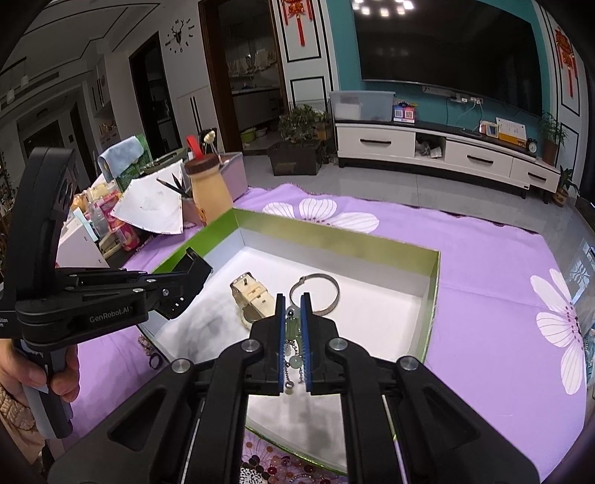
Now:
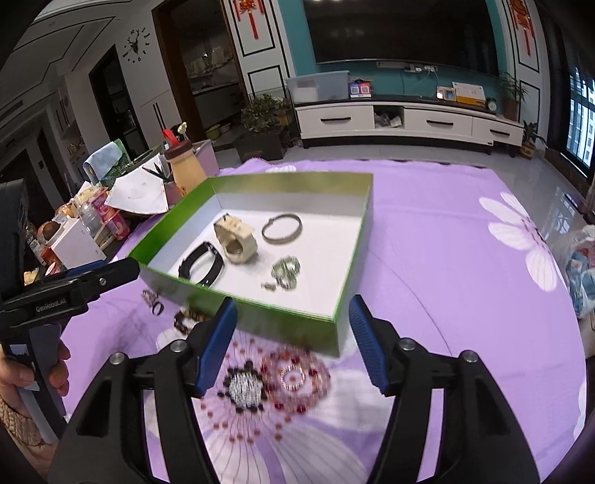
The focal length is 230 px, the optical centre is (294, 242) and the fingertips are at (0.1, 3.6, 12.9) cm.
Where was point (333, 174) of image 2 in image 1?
[388, 242]
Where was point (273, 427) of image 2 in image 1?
out of view
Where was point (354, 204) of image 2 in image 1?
[408, 281]
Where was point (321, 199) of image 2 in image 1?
[368, 266]
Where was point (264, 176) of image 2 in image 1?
[300, 223]
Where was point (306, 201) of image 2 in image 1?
[349, 263]
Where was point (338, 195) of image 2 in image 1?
[393, 267]
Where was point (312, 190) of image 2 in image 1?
[359, 253]
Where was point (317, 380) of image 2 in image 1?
out of view
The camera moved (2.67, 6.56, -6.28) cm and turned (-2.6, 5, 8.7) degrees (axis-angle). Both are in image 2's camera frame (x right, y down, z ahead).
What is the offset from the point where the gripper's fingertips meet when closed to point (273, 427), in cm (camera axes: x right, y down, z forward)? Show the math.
Same point in image 1: out of view, so can't triangulate
Depth ≈ 14.3 cm
Right of the camera ≈ -1.7 cm
Down from the camera ≈ 15.3 cm
From the fingertips = (right, down, depth) − fingertips = (-1.7, 15.3, 14.3) − (0.1, 3.6, 12.9) = (-1.8, 11.7, 1.4) cm
Between the fingers? no
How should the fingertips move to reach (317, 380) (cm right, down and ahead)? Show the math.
Same point in image 1: out of view, so can't triangulate
Depth ≈ 16.8 cm
Right of the camera ≈ 2.0 cm
Down from the camera ≈ 11.7 cm
From the fingertips = (right, down, depth) − fingertips = (2.0, 11.7, 16.8) − (0.1, 3.6, 12.9) = (1.9, 8.1, 3.9) cm
Between the fingers? no
